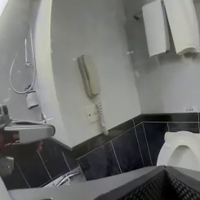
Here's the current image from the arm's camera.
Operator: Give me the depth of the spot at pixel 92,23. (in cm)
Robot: Roughly 73.7 cm
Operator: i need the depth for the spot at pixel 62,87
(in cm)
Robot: Roughly 63.6 cm
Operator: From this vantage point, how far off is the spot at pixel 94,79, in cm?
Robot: Roughly 66.2 cm
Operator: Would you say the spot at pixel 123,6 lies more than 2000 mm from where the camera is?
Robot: Nope
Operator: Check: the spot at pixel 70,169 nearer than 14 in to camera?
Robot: Nope
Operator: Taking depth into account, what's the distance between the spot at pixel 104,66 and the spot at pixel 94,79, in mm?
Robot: Roughly 165 mm
